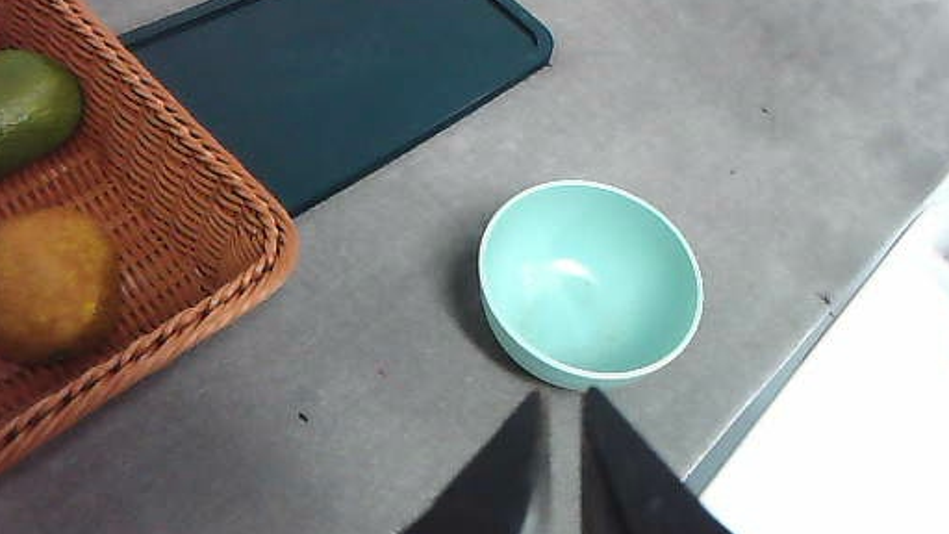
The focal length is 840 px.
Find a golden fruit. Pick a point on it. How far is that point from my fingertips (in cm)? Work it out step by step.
Where the fingertips would meet: at (573, 414), depth ≈ 12.3 cm
Golden fruit: at (43, 282), depth ≈ 36.1 cm
Forward = object depth - fingertip depth = 36.1 - 12.3 = 23.8 cm
Right of the fingertips ≈ -22.4 cm
Down from the fingertips ≈ 0.0 cm
Distance = sqrt(forward^2 + right^2 + down^2) = sqrt(23.8^2 + (-22.4)^2 + 0.0^2) = 32.7 cm
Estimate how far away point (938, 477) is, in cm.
47.8
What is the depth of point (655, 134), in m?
0.586
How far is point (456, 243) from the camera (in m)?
0.493
